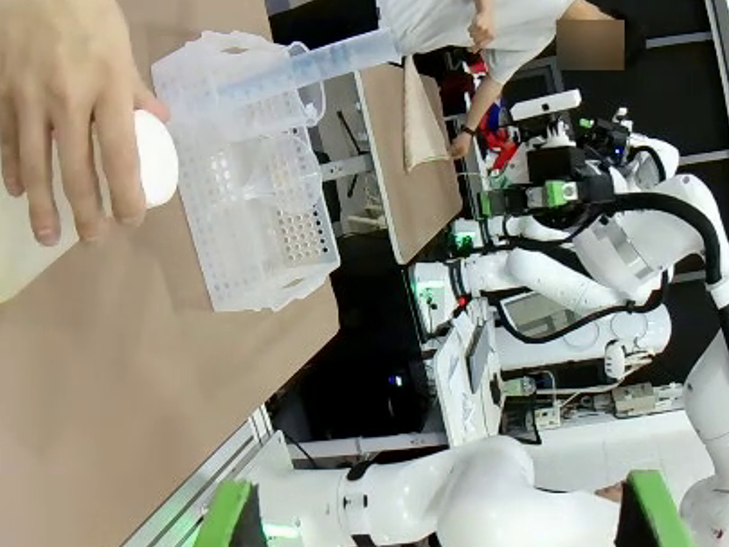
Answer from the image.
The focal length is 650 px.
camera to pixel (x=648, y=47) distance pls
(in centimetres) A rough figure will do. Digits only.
419
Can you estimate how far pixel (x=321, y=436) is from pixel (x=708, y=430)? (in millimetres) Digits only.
2183
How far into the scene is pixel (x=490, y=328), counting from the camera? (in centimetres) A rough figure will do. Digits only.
272
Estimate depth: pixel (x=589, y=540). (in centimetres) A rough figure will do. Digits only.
69
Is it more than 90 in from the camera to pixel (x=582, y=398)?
yes
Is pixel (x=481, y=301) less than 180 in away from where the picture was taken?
yes
